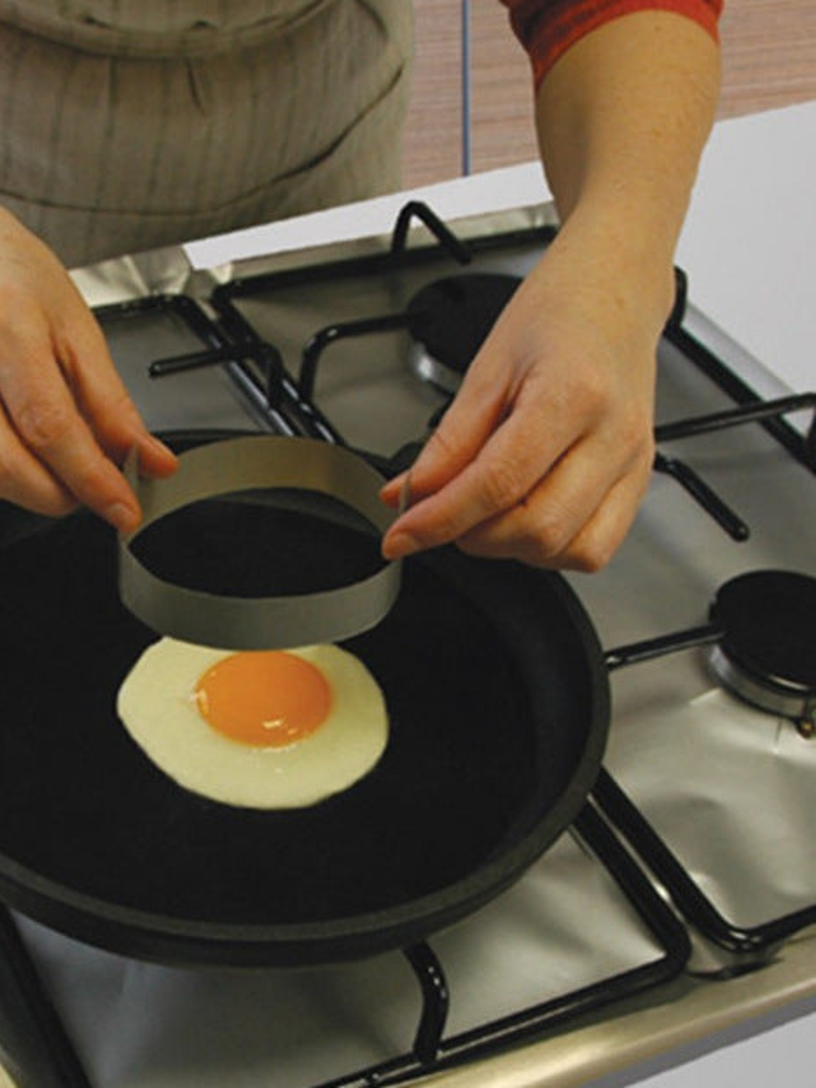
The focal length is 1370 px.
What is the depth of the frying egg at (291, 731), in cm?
67.1
